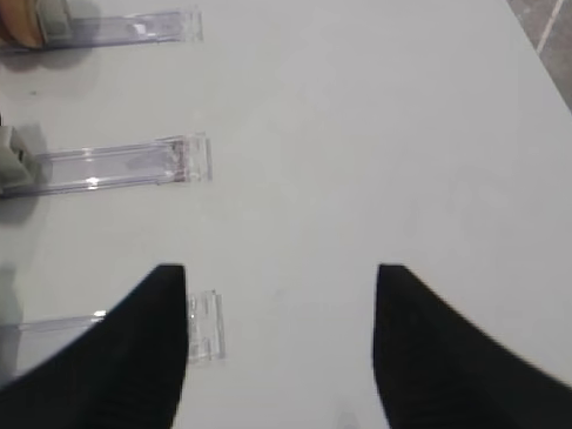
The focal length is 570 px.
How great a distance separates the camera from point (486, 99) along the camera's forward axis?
0.436 metres

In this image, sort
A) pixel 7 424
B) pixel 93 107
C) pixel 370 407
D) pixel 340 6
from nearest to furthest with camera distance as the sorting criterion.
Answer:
pixel 7 424 < pixel 370 407 < pixel 93 107 < pixel 340 6

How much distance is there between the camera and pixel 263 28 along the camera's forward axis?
0.473 metres

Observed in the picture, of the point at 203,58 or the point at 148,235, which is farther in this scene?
the point at 203,58

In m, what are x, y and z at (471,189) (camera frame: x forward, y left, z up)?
(0.385, -0.124, 0.017)

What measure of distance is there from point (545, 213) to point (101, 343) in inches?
13.90

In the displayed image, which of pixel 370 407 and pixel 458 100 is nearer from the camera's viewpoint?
pixel 370 407

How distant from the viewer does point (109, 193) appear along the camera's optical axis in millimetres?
367

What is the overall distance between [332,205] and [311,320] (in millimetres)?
82

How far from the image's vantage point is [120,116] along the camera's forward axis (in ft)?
1.338

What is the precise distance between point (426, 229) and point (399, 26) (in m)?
0.206

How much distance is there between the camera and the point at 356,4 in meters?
0.497

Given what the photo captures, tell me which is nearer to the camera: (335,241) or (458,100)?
(335,241)

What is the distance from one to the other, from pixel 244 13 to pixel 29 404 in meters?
0.458

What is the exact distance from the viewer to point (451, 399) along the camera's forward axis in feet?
0.262

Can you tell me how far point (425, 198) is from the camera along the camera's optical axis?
1.242 ft

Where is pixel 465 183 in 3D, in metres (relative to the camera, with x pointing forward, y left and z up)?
(0.388, -0.121, 0.021)

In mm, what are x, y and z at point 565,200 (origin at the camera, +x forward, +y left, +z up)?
(385, -186, 10)

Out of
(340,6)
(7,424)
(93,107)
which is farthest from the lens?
(340,6)

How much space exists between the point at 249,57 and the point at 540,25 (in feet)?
4.925

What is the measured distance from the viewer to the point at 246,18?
47.9cm

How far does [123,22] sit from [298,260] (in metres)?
0.267

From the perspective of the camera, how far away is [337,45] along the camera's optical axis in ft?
1.521
